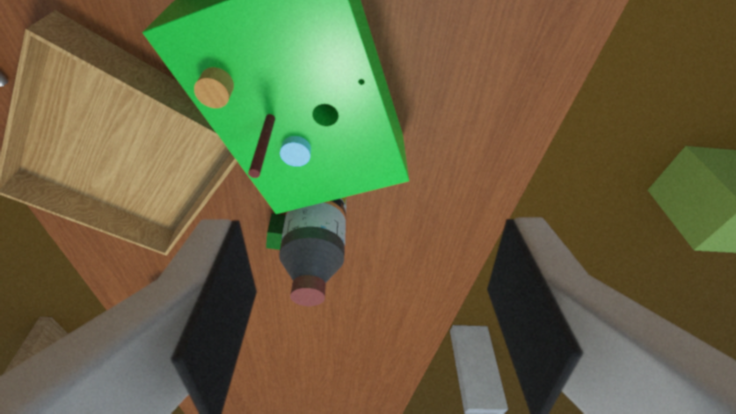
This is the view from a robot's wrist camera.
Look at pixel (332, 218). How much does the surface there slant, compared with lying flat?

90°

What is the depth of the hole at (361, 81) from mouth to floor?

0.007 m

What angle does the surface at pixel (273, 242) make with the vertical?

90°

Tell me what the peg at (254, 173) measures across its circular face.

0.007 m

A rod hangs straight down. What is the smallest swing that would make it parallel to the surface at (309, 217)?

0°

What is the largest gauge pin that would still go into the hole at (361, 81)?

0.005 m

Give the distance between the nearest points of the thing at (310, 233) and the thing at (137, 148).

0.066 m

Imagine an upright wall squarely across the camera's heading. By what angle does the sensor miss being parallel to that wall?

44°

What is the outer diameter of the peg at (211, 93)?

0.022 m

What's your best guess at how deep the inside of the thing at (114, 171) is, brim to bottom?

0.033 m

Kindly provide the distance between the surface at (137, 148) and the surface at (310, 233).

0.199 m

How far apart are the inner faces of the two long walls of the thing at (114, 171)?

0.159 m

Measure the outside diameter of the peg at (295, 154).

0.023 m

